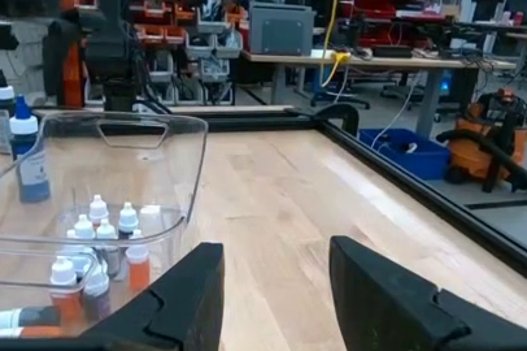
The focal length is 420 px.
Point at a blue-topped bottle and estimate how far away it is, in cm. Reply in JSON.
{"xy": [25, 141], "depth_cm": 45.0}
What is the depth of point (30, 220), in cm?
44.1
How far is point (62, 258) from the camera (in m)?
0.239
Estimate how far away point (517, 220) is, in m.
2.277
